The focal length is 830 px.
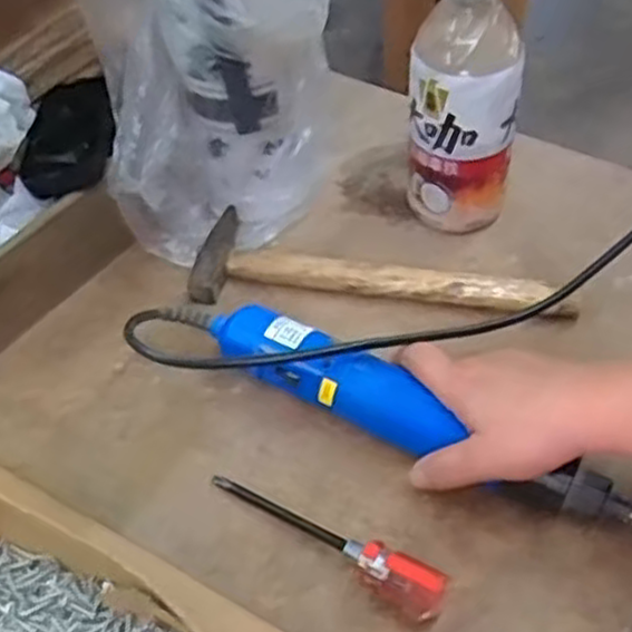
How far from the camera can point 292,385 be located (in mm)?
465

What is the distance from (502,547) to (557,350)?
14.4cm

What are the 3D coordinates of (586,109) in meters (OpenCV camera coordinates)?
(0.542, -0.411, 1.620)

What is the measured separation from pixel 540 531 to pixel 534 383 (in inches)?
3.29

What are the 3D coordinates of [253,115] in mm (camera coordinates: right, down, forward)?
(-38, -123, 512)

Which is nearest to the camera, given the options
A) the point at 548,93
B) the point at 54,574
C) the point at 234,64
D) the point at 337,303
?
the point at 54,574

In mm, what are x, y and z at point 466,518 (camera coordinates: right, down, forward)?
(79, 106, 432)

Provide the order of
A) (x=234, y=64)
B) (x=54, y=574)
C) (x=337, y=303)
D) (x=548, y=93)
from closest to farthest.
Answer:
(x=54, y=574) → (x=234, y=64) → (x=337, y=303) → (x=548, y=93)

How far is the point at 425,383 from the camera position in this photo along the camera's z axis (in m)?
0.438

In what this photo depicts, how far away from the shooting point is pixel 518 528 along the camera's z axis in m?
0.426

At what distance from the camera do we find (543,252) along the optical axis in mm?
549

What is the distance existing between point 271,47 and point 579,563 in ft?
1.083

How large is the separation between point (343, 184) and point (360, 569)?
0.973 feet

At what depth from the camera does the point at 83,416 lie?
492mm

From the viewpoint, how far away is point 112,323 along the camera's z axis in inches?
21.18

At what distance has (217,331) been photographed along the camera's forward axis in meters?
0.494

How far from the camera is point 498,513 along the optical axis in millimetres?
431

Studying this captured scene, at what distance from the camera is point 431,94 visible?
0.491 meters

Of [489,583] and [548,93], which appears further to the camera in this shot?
[548,93]

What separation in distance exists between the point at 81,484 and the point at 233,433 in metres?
0.086

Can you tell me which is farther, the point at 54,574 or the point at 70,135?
the point at 70,135

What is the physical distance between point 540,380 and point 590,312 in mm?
139
